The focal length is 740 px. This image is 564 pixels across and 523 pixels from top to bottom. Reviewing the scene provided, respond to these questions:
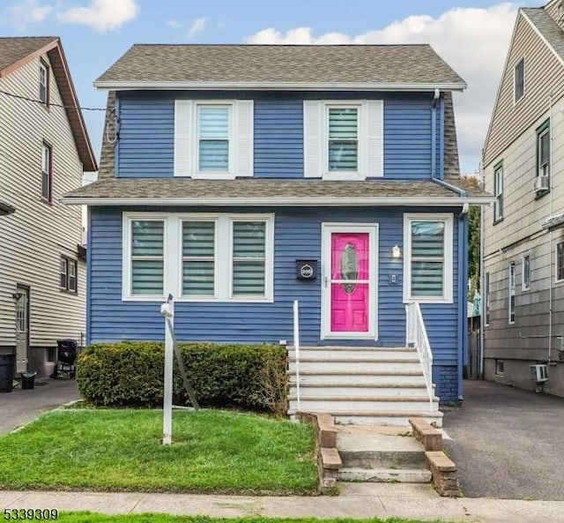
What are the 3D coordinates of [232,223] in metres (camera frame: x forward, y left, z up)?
(12.78, 0.86, 0.65)

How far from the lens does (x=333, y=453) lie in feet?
24.0

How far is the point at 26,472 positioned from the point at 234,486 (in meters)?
2.02

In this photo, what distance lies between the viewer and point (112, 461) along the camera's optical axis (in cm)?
750

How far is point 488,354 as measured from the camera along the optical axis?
67.4ft

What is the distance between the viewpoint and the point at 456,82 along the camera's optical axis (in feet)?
43.5

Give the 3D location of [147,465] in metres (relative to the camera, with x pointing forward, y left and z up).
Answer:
(7.39, 1.34, -2.02)

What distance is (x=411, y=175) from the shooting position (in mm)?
13359

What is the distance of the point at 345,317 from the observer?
41.8 ft

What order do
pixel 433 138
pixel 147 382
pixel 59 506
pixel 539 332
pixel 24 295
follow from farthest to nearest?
pixel 24 295 > pixel 539 332 > pixel 433 138 > pixel 147 382 > pixel 59 506

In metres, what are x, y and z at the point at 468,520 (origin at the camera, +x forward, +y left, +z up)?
(6.13, -1.54, -2.14)

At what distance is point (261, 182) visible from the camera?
13172mm

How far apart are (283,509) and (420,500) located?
1.33m

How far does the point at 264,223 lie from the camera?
1280 centimetres

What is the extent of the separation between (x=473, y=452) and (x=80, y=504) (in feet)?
14.9

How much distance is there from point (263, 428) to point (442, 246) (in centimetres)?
530

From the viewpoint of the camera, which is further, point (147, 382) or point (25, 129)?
point (25, 129)

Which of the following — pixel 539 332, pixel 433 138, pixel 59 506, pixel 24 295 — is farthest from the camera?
pixel 24 295

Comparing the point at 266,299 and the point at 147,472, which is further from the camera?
the point at 266,299

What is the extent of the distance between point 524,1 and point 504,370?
9662 millimetres

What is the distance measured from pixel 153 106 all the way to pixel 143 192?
74.9 inches

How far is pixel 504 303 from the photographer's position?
1911 cm

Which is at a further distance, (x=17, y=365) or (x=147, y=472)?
(x=17, y=365)
